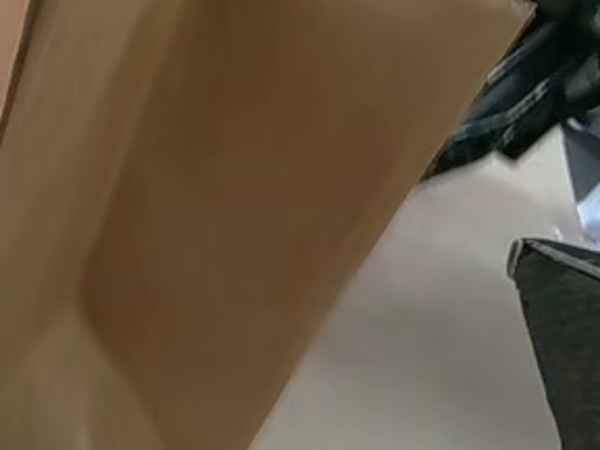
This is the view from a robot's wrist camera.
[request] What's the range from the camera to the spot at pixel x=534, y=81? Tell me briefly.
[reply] 0.217 meters.
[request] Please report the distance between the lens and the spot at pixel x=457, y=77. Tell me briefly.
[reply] Approximately 0.140 meters.
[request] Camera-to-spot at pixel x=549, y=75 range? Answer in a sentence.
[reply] That's 0.217 meters.
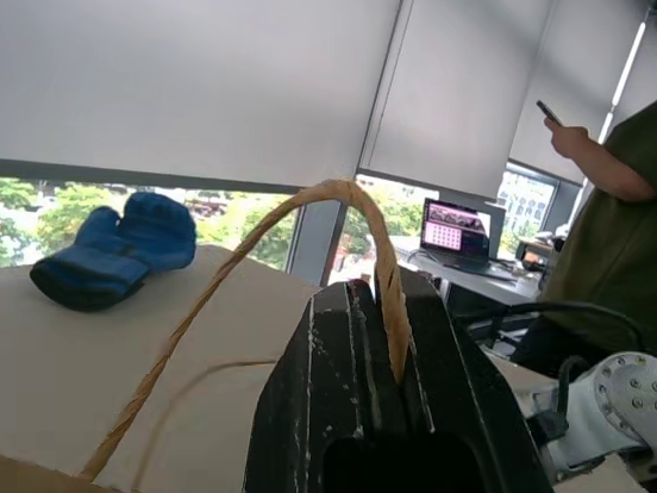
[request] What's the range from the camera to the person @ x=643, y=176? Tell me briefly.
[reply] 0.933 meters.
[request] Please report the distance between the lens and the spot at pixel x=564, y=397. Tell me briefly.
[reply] Approximately 0.303 meters.
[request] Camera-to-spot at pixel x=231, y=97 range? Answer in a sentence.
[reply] That's 0.899 meters.
